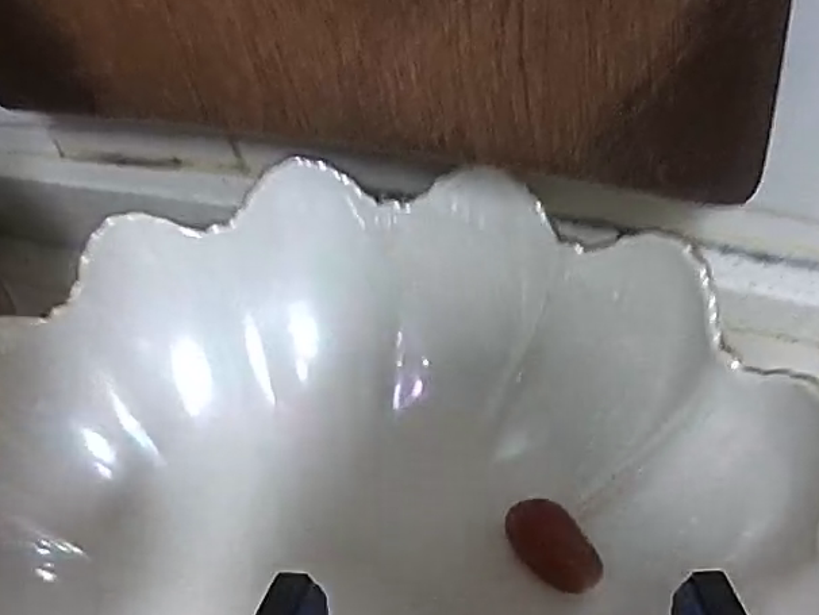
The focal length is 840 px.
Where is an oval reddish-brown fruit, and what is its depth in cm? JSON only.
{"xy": [542, 531], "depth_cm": 23.0}
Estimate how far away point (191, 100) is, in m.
0.230
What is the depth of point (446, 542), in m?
0.246
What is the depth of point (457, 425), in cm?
26.5
